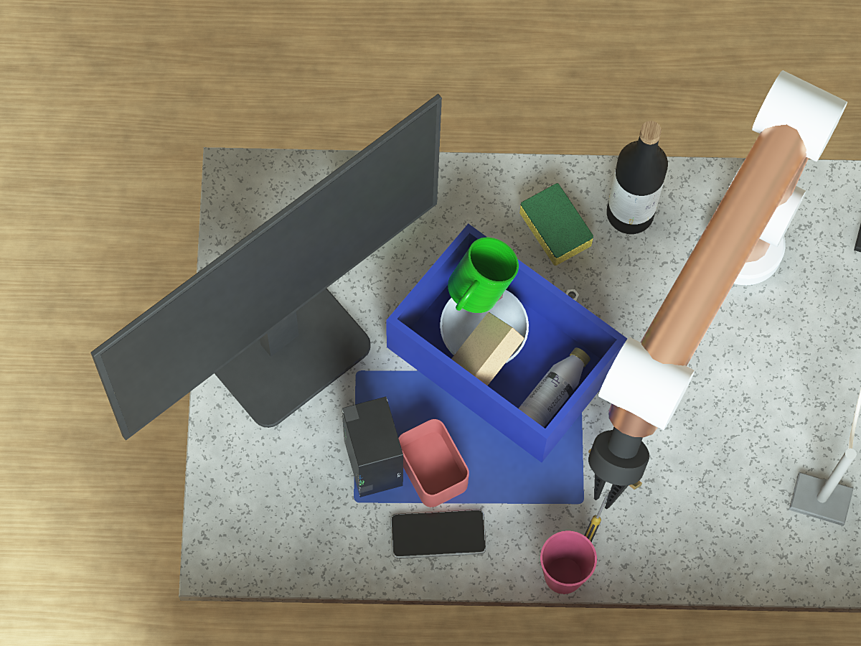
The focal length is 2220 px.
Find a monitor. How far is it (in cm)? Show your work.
Position in the image: (277, 292)
Edges: (122, 434), (436, 200)
Size in pixels = √((436 − 122)² + (434 − 200)²) = 392 px
Actual size ≈ 58.7 cm
Depth = focal length × actual size ÷ size in pixels = 2220 × 58.7 ÷ 392 = 332.4 cm
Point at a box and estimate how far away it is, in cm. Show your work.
Position in the image: (373, 446)
Edges: (348, 453), (398, 439)
Size in pixels = √((398 − 348)² + (453 − 439)²) = 52 px
Actual size ≈ 7.9 cm
Depth = focal length × actual size ÷ size in pixels = 2220 × 7.9 ÷ 52 = 337.3 cm
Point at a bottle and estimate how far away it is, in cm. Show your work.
Position in the image: (555, 387)
Edges: (531, 418), (584, 351)
Size in pixels = √((584 − 531)² + (418 − 351)²) = 85 px
Actual size ≈ 13.6 cm
Depth = focal length × actual size ÷ size in pixels = 2220 × 13.6 ÷ 85 = 355.2 cm
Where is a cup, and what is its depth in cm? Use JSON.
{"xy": [567, 561], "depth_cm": 330.2}
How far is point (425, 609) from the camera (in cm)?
394.3
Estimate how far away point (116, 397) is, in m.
3.044
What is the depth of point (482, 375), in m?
3.297
